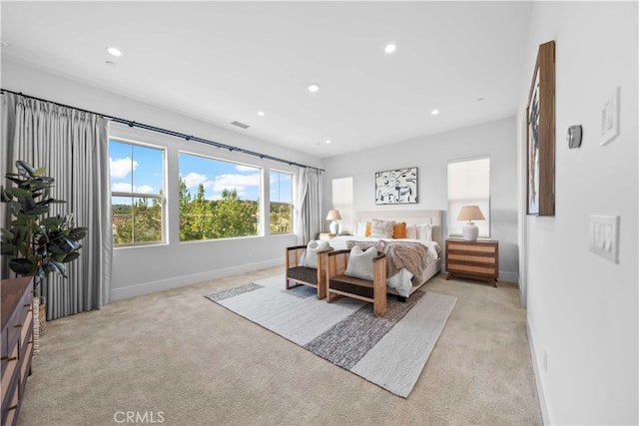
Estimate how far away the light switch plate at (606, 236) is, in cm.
64.0
